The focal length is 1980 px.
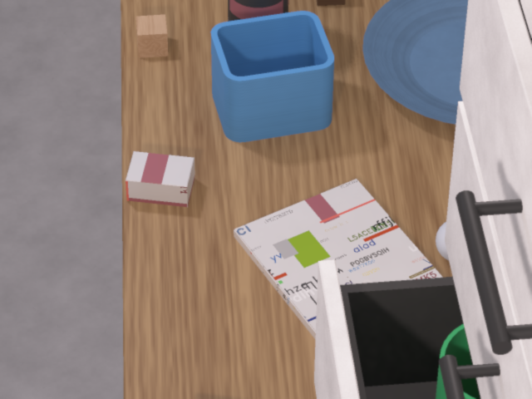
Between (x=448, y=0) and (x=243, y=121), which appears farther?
(x=448, y=0)

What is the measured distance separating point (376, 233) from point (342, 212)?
45 millimetres

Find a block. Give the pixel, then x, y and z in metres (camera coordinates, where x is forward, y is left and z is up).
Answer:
(151, 36), at (2.144, 0.124, 0.177)

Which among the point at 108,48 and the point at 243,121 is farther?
the point at 108,48

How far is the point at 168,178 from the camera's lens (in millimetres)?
1988

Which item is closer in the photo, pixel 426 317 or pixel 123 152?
pixel 426 317

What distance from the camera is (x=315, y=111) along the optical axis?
2063mm

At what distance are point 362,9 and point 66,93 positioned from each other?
3.060ft

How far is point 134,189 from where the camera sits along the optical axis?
1995 mm

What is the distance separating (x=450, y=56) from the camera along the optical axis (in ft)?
7.091

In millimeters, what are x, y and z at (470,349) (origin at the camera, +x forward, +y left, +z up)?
(1298, -134, -98)

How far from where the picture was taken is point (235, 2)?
212.3 centimetres

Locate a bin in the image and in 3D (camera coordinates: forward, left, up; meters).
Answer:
(274, 91), at (2.030, -0.009, 0.110)

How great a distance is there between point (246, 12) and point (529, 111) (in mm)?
1077

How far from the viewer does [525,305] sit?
1112mm

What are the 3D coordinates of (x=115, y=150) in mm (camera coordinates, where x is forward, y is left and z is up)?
(2967, 225, 73)

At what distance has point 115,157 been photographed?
2.957 metres

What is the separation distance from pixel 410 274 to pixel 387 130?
0.217 m

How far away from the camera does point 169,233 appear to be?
1.976 m
